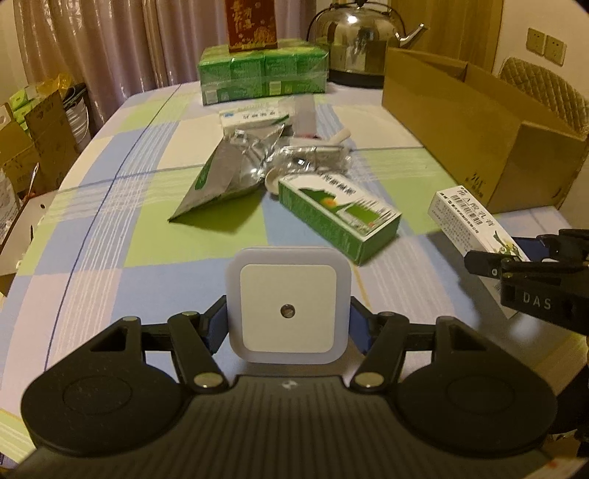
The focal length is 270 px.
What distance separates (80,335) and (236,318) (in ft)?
0.57

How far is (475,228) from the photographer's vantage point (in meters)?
0.18

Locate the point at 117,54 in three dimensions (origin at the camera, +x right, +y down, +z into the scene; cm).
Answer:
(-92.7, -97.2, 102.0)

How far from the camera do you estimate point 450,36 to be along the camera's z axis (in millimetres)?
602

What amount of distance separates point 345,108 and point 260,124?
7.31 inches

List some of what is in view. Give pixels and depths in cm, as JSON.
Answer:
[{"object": "kettle", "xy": [362, 35], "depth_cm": 49.7}]

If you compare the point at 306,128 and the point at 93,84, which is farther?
the point at 93,84

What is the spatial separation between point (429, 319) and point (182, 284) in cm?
20.7

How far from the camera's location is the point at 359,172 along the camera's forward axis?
13.03 inches

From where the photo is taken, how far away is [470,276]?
0.22 metres

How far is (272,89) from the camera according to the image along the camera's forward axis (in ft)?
1.65

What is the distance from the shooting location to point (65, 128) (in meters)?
0.91

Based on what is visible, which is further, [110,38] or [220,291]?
[110,38]

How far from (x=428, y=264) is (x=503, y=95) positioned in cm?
42.2

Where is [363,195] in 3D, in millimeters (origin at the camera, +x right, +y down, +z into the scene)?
(69, -37, 250)

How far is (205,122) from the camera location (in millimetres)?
444

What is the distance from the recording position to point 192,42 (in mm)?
1129

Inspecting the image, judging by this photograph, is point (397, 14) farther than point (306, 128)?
Yes
